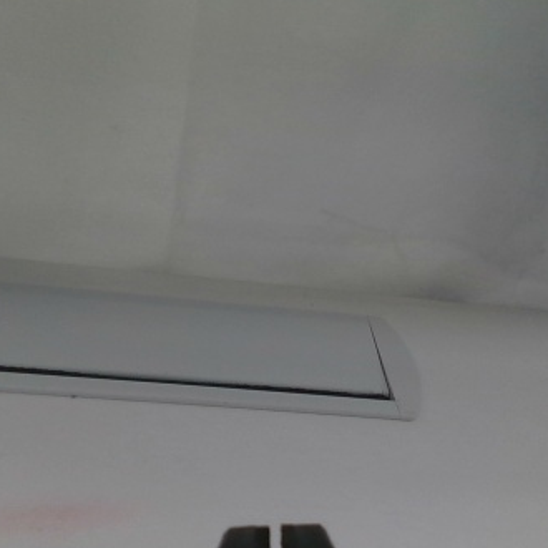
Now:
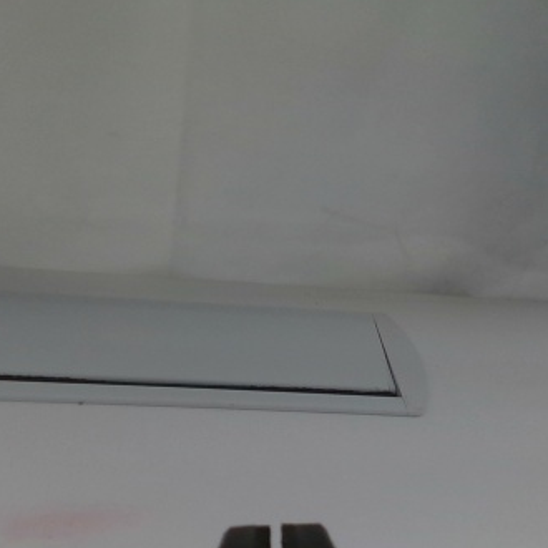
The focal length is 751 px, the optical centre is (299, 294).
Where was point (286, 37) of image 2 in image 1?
[291, 37]
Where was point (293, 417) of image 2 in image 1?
[285, 417]
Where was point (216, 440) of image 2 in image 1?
[208, 438]
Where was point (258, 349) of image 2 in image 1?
[252, 348]
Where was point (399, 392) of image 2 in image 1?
[392, 396]
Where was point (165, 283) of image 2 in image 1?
[161, 279]
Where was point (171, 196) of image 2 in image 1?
[171, 192]
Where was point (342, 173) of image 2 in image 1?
[342, 175]
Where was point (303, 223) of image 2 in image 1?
[301, 223]
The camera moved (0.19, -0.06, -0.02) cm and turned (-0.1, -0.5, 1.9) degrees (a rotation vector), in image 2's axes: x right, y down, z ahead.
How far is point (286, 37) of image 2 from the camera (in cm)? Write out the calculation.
Same point in image 1: (291, 37)
Lens distortion: small
Without the rotation = (291, 37) rotated by (0.1, 0.5, -1.9) degrees = (289, 36)
Parallax in x = 289 - 286 = 3 px, too small to triangulate
Depth by eye ≈ 47.8 cm
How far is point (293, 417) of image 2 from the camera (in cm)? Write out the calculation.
Same point in image 1: (285, 417)
Lens distortion: small
Without the rotation = (285, 417) rotated by (0.1, 0.5, -1.9) degrees = (296, 416)
Parallax in x = 296 - 293 = 3 px, too small to triangulate
Depth by eye ≈ 43.2 cm
